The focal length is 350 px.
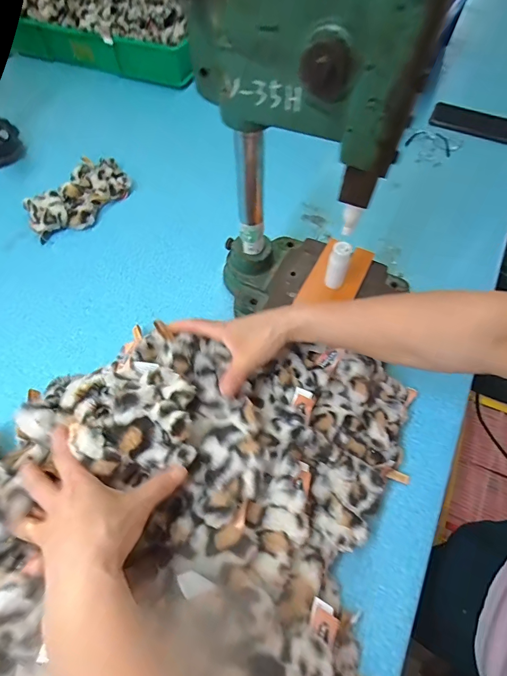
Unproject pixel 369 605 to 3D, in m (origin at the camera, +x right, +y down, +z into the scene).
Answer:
(0.116, 0.266, 0.352)

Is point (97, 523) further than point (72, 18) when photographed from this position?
No

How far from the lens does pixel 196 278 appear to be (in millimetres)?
554

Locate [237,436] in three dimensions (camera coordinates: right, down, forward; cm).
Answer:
(-1.5, 9.2, 32.9)

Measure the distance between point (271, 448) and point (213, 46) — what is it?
1.185ft

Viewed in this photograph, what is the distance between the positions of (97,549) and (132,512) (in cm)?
4.2

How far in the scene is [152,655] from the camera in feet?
0.583

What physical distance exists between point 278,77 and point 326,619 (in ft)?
1.467

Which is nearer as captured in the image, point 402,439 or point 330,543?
point 330,543

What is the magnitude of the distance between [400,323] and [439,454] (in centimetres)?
19.9

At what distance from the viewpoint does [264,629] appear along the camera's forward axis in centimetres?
26.6

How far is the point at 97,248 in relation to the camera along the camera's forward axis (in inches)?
23.11

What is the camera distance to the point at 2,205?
0.639 m

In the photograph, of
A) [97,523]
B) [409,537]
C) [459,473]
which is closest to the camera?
[97,523]

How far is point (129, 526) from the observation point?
0.244 m

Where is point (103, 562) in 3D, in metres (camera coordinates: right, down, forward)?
(-0.089, 0.133, 0.210)

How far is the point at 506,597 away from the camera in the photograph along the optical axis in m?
0.363

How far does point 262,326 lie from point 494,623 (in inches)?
15.00

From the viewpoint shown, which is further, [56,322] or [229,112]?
[56,322]

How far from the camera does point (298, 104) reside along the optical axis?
11.55 inches

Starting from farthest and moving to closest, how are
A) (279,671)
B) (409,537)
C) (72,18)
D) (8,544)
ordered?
(72,18)
(409,537)
(8,544)
(279,671)

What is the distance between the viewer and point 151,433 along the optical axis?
305 millimetres

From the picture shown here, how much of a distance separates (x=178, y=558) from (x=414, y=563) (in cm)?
24.7
